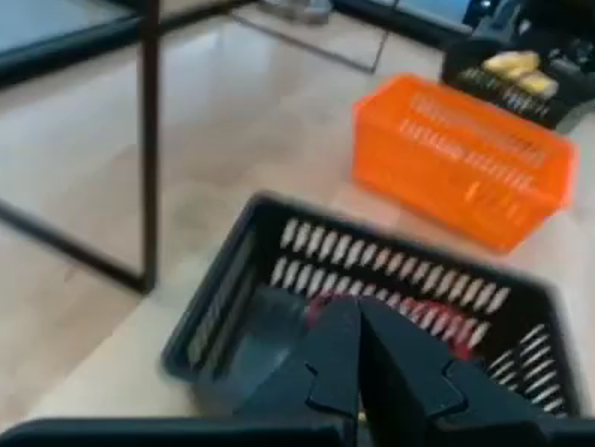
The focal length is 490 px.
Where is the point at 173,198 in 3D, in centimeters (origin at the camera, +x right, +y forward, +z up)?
(-8.0, 31.7, 1.6)

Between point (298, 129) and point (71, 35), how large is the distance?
0.713 ft

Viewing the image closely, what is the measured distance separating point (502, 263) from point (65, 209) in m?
0.289

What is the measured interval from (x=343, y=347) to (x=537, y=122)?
478 mm

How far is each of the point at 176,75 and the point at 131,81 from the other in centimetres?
4.4

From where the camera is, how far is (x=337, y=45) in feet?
1.983

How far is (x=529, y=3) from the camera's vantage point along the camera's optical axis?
0.615m

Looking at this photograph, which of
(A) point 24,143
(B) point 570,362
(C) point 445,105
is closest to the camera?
(B) point 570,362

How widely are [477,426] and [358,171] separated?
0.324 m

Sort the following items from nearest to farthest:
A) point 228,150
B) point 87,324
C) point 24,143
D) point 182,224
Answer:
point 87,324 → point 182,224 → point 24,143 → point 228,150

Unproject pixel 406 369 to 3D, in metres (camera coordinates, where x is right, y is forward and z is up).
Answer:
(0.016, 0.070, -0.021)

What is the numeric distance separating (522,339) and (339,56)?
43.0cm

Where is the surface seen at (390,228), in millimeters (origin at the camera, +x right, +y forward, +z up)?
(65, 340, -4)

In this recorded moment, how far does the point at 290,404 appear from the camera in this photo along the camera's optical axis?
61mm

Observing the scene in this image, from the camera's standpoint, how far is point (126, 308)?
245 mm

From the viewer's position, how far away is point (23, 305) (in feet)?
0.767

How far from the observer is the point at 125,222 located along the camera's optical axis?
0.291 m

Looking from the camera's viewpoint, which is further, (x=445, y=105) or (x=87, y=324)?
(x=445, y=105)

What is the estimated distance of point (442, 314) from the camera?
0.256 metres

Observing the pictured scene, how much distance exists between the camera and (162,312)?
24.7 centimetres

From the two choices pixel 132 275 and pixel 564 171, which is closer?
pixel 132 275

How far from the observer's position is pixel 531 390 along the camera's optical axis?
216 mm

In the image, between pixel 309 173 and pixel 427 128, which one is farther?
pixel 427 128
